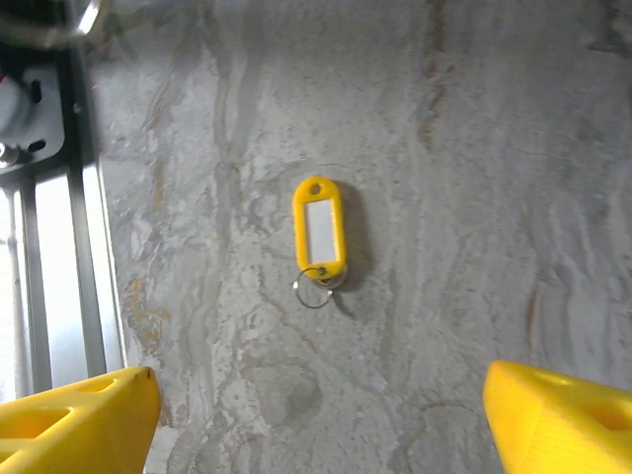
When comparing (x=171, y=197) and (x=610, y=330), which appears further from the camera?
(x=171, y=197)

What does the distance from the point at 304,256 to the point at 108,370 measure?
0.359 feet

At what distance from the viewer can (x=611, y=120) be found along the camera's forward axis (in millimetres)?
169

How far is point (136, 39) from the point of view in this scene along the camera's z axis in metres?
0.224

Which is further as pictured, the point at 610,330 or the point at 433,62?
the point at 433,62

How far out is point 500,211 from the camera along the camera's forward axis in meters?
0.168

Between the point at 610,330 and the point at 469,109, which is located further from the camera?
the point at 469,109

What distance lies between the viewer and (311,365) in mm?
167

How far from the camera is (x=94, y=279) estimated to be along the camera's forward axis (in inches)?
7.69

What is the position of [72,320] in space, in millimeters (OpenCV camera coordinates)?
(-123, 42, 193)

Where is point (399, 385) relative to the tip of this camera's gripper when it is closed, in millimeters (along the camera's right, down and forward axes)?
(33, 26, 66)

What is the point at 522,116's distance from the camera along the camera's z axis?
0.176 m

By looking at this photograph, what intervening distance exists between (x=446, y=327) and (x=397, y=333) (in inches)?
0.81

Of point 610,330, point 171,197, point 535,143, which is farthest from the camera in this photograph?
point 171,197

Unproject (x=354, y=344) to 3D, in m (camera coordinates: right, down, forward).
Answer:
(0.016, 0.046, 0.166)

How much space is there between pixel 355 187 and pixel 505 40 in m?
0.103

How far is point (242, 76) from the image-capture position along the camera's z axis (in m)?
0.206

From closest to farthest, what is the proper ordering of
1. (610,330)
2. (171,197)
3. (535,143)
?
(610,330), (535,143), (171,197)

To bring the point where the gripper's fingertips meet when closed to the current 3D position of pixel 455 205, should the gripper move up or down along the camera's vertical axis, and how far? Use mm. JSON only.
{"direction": "up", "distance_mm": 50}

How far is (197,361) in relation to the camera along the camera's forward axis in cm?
17.5

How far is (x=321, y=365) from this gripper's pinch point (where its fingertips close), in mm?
76

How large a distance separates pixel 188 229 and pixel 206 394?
7.8cm

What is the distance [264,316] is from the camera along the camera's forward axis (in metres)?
0.175

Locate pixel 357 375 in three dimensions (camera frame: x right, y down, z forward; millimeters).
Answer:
(17, 59, 163)

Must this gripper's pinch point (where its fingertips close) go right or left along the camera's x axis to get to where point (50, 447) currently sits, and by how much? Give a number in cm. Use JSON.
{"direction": "left", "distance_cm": 4.3}

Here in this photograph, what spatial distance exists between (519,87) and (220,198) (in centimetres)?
15.3

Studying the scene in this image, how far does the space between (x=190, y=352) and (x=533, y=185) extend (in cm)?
17.2
